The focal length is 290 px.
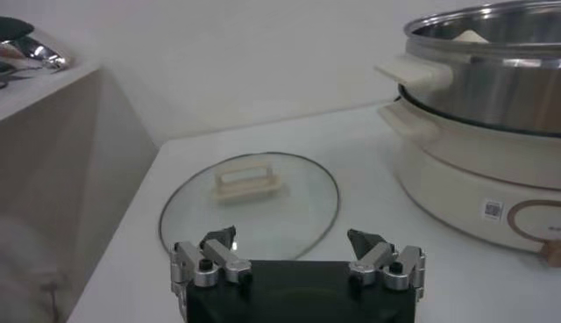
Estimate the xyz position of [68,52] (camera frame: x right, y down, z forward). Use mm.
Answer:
(-420, -217, 563)

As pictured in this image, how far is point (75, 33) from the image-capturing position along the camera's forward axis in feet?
1.855

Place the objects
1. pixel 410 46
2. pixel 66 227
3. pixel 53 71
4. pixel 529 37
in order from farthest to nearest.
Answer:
pixel 66 227
pixel 53 71
pixel 529 37
pixel 410 46

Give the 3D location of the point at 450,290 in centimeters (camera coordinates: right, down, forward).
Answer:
(17.3, 13.1, 29.4)

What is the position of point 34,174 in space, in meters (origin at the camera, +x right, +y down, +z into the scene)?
(-0.618, 0.028, 0.712)

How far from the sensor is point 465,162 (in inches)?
11.93

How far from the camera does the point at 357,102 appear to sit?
0.701 m

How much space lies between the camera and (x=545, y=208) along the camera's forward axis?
274 mm

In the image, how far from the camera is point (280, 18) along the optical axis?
1.934 feet

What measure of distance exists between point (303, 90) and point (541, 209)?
49.3 centimetres

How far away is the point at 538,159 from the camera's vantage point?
0.253 meters

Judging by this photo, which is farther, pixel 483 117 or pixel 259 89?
pixel 259 89

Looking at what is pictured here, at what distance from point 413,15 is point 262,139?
16.41 inches

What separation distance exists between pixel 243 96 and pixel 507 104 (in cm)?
51.9

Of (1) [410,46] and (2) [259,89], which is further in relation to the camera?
(2) [259,89]

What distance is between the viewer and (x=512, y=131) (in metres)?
0.250

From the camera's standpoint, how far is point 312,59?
0.639m

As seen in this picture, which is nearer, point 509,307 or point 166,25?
point 509,307

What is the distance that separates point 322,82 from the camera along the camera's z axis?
2.191ft

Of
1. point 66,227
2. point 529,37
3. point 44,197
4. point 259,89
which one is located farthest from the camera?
point 66,227

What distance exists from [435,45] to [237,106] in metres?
0.472

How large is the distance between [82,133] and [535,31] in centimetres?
87.8

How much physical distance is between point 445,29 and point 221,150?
1.475 feet
